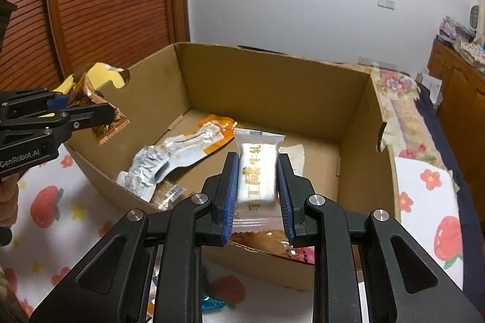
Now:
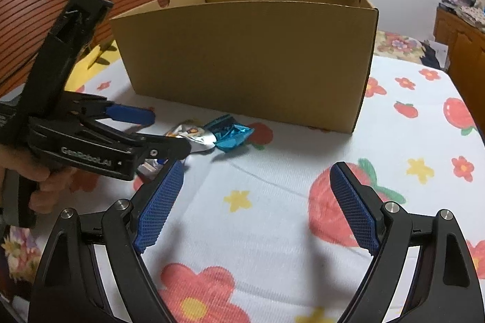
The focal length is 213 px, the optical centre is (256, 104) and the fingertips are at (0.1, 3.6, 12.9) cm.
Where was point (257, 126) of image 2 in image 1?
[229, 280]
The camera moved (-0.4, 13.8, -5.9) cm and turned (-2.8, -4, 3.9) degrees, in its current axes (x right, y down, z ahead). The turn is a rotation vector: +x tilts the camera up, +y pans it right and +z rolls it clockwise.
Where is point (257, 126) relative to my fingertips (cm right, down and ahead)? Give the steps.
Match in image 1: (229, 280)
Lens distortion: too large to triangulate
Depth by eye ≈ 21.7 cm
Right of the camera = (x − centre x) × depth ÷ focal length = (257 − 256) × 21.7 ÷ 213 = 0.1 cm
Down from the camera = (y − centre y) × depth ÷ focal length = (126 − 104) × 21.7 ÷ 213 = 2.2 cm
From the fingertips = (right, down, depth) − fingertips = (0.1, 2.2, 21.7) − (0.1, 3.6, 12.9) = (0.0, -1.4, 8.8) cm
Would closing now pinch that exact spot? no
